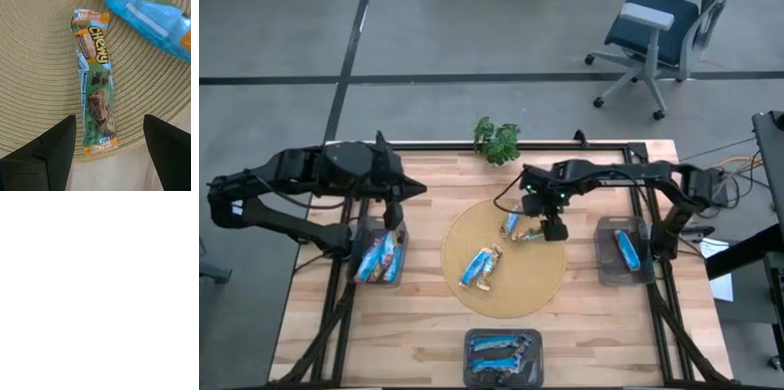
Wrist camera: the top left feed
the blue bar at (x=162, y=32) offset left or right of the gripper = Right by 43 millimetres
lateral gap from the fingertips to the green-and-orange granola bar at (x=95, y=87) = Left by 12 millimetres
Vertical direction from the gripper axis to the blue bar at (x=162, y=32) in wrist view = Up
